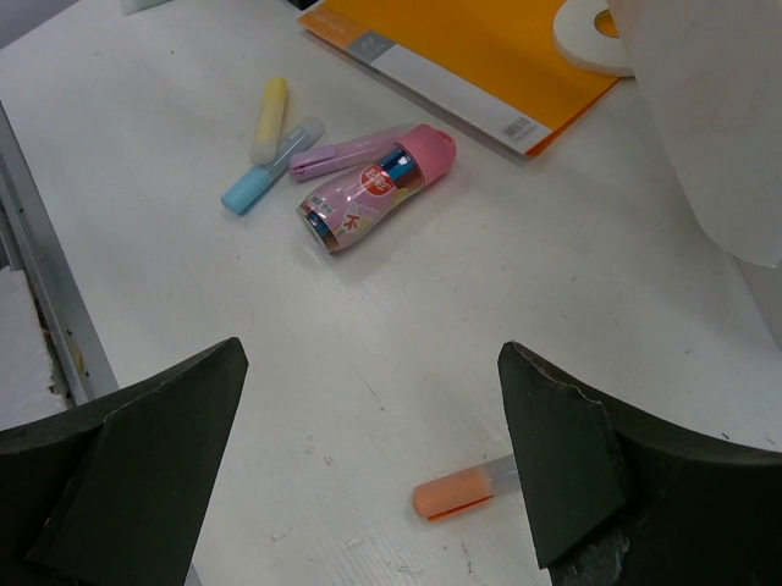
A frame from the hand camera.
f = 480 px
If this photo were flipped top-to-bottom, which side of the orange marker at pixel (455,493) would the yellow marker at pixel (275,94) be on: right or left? left
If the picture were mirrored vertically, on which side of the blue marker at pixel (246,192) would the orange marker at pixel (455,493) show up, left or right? right
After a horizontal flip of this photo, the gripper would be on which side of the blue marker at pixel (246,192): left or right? left
